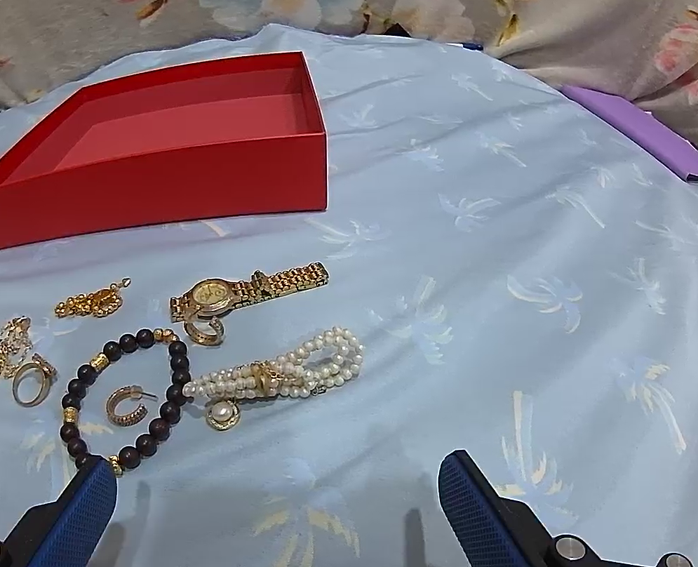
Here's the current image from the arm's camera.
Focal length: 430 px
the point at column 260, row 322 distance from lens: 0.189 metres
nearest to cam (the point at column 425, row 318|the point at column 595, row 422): The point at column 595, row 422
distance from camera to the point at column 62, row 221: 0.230 metres
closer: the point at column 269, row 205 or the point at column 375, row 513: The point at column 375, row 513
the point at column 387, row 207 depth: 0.266 metres
